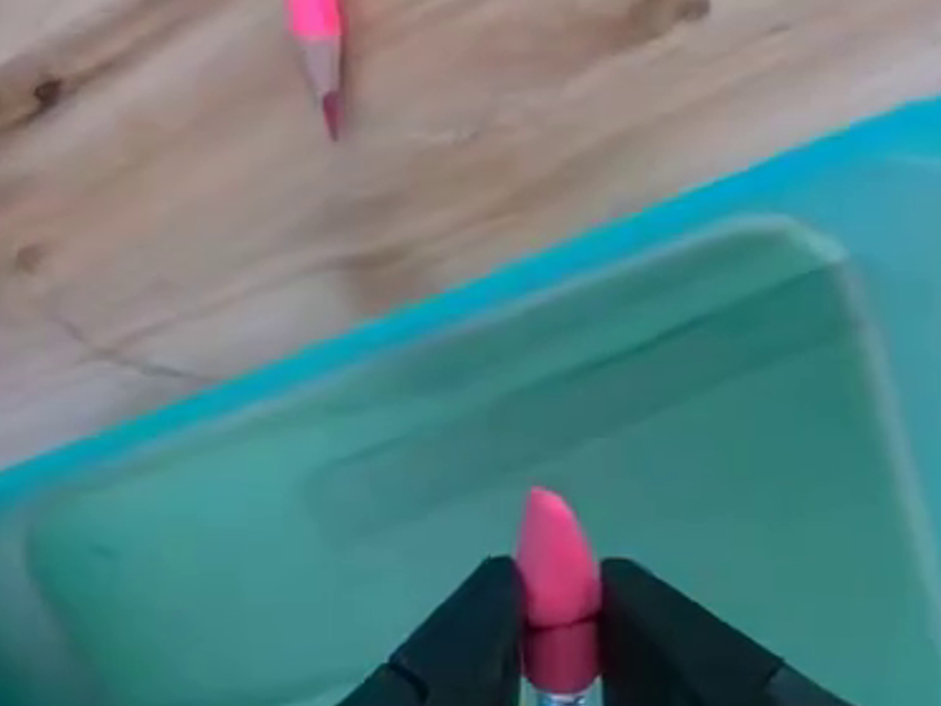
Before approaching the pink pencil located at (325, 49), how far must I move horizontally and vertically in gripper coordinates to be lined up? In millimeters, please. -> Left by 39 millimeters, up by 73 millimeters.
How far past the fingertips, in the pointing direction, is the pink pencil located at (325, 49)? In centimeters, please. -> 5.5 centimeters.
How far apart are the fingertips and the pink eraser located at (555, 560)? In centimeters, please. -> 1.2 centimeters.
